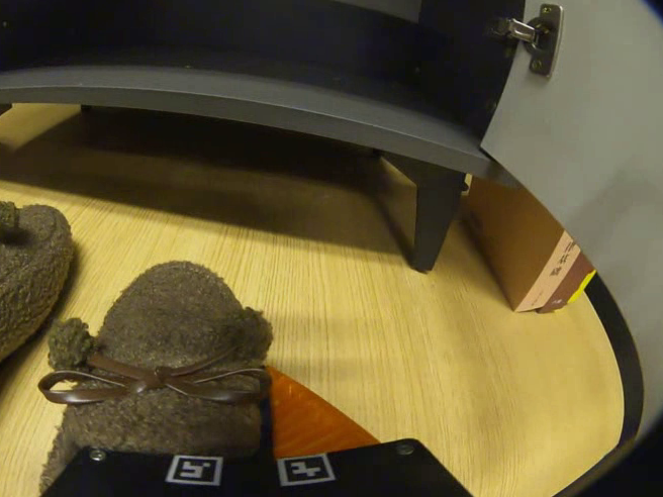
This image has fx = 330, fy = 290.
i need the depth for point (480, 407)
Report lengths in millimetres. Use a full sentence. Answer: The distance between the lens and point (480, 407) is 202 millimetres.
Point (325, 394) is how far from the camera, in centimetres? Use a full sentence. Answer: Along the camera's viewing axis, point (325, 394) is 18.1 centimetres out.
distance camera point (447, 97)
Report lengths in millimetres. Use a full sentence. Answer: Measured from the camera, point (447, 97) is 293 millimetres away.
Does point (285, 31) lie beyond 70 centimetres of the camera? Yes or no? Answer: No.
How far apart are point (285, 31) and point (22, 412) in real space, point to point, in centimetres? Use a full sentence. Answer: The distance of point (285, 31) from point (22, 412) is about 50.8 centimetres.
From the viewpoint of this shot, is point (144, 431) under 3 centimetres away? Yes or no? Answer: No.
